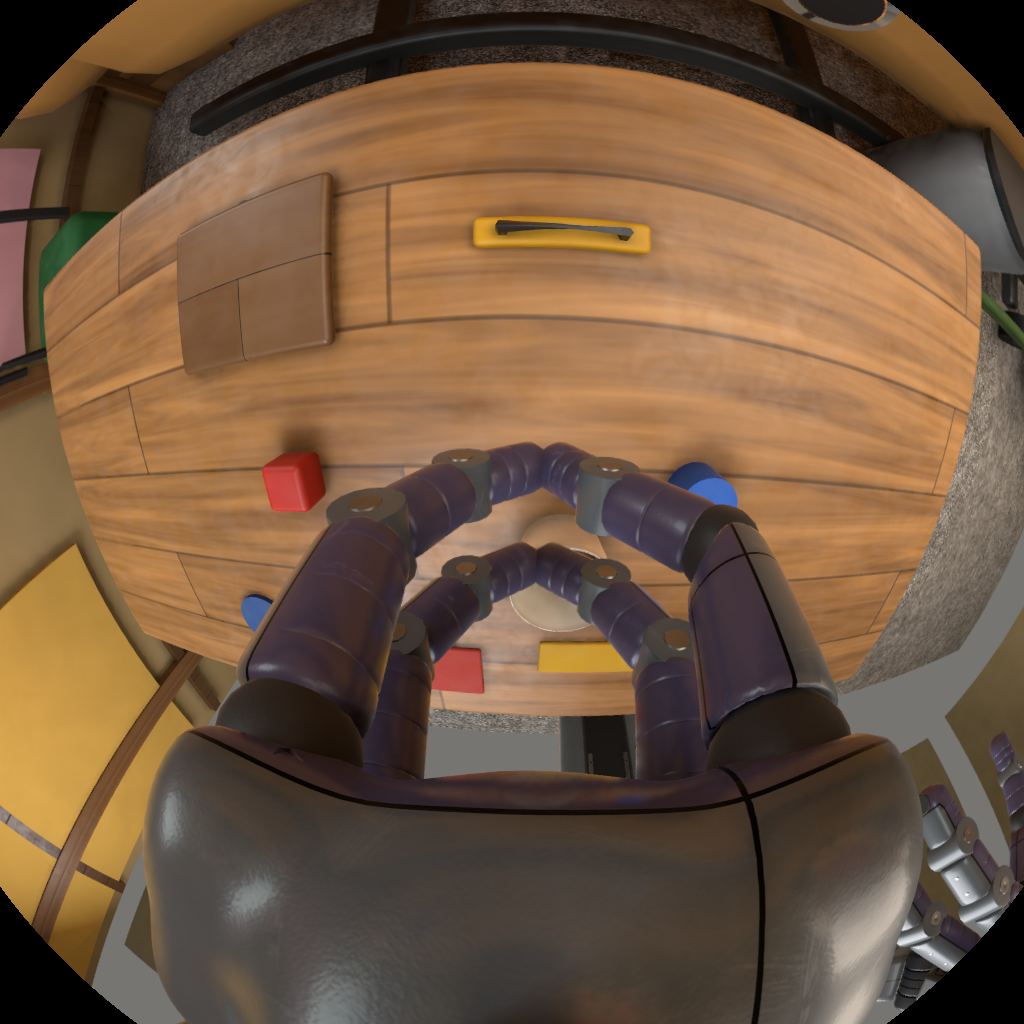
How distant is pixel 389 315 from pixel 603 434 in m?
0.226

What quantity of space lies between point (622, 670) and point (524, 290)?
0.471 meters

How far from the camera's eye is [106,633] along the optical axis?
2.712ft

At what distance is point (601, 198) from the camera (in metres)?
0.243

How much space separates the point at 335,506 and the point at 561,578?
0.293 ft

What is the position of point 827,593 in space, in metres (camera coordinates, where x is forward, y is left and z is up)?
(0.417, -0.461, -0.119)

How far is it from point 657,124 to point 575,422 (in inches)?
12.24

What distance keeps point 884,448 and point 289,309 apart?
68.8cm

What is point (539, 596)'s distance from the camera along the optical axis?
39.4 centimetres

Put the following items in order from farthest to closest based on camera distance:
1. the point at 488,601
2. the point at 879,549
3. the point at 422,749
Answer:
the point at 879,549
the point at 488,601
the point at 422,749

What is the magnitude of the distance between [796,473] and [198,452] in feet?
2.375

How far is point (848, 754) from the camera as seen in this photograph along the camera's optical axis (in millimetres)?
23

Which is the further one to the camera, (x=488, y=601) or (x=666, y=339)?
(x=666, y=339)

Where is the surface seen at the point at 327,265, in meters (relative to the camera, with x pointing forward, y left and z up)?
(0.267, 0.167, 0.223)

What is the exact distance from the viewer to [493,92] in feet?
0.634

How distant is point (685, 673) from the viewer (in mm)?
93

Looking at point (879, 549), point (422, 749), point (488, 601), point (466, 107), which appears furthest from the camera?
point (879, 549)

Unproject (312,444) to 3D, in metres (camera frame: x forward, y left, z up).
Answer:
(0.364, 0.212, 0.072)

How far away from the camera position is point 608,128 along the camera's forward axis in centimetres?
20.7

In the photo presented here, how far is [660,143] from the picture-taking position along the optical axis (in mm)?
208

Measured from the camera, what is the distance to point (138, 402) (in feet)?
1.122

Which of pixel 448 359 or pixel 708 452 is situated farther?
pixel 708 452

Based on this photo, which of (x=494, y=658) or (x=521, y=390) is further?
(x=494, y=658)
